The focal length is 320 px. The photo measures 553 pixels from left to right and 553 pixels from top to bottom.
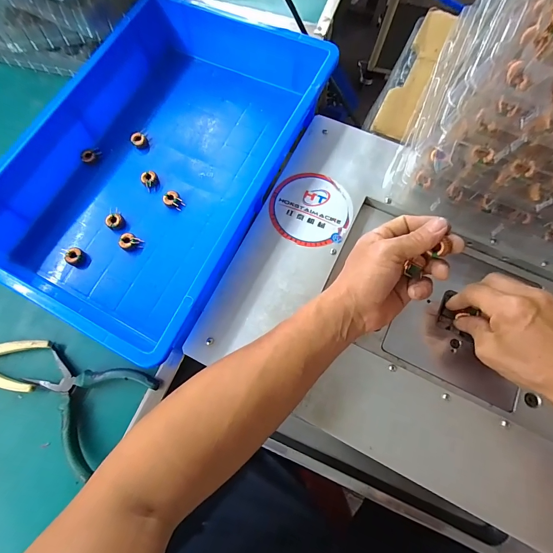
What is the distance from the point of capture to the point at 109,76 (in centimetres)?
41.6

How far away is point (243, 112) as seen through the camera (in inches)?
18.49

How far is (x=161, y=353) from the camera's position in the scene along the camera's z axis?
0.289m

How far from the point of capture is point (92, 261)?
38.4 centimetres

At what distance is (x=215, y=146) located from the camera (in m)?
0.451

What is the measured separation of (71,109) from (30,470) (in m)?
0.423

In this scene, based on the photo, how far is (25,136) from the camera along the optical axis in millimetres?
349

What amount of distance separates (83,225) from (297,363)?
329 millimetres

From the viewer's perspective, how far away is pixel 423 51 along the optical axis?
468 millimetres

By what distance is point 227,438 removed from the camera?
254 mm

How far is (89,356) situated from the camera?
360 mm

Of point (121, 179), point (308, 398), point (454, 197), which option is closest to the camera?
point (308, 398)

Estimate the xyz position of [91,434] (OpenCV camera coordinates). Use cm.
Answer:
(-20.1, 17.2, 33.3)

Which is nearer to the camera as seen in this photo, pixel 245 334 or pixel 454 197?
pixel 245 334

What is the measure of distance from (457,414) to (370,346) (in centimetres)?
9.8

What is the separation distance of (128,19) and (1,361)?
47.2 cm

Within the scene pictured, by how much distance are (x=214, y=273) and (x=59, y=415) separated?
0.726 ft

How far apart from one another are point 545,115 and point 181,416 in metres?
0.380

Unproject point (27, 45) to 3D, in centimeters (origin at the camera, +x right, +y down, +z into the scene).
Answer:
(-39.3, -36.4, 46.3)

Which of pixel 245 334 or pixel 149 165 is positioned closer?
pixel 245 334

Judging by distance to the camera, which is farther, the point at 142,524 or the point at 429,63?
the point at 429,63

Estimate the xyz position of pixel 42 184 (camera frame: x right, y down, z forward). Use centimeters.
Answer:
(-30.2, -11.9, 38.4)

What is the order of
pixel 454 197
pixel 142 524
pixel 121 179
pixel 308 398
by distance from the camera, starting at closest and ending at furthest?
pixel 142 524 < pixel 308 398 < pixel 454 197 < pixel 121 179
